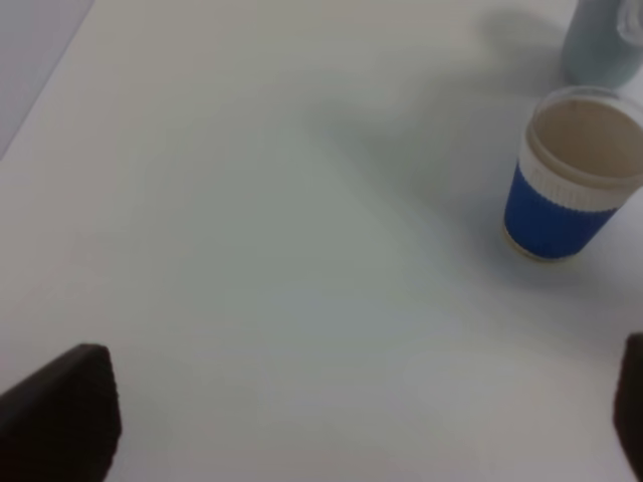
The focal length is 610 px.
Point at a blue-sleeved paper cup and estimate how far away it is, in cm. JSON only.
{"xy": [579, 170], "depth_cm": 30.4}
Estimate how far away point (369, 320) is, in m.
0.33
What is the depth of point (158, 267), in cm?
34.6
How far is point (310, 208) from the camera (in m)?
0.38
